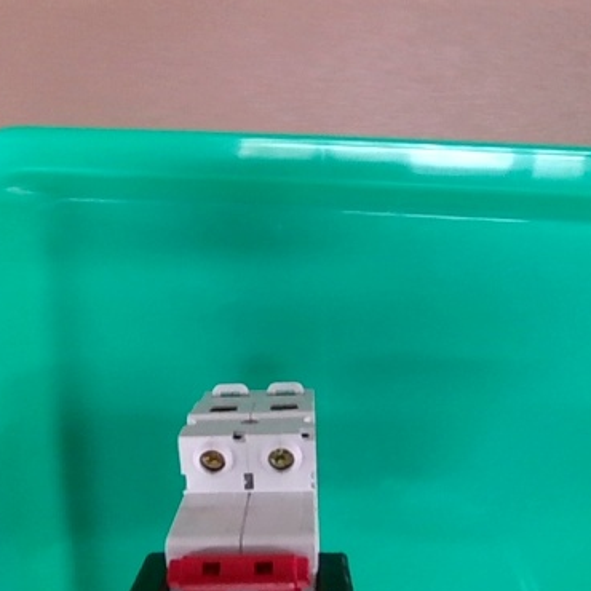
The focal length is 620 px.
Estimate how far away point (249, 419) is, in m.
0.170
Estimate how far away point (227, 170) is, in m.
0.194
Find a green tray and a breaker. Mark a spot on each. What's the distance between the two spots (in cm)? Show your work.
Green tray: at (540, 337), depth ≈ 22.9 cm
Breaker: at (241, 545), depth ≈ 14.3 cm
Offset across the image ≈ 11.6 cm
Depth offset = 22.9 - 14.3 = 8.6 cm
Total distance = sqrt(offset across the image^2 + depth offset^2) = sqrt(11.6^2 + 8.6^2) = 14.4 cm
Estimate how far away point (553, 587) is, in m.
0.262
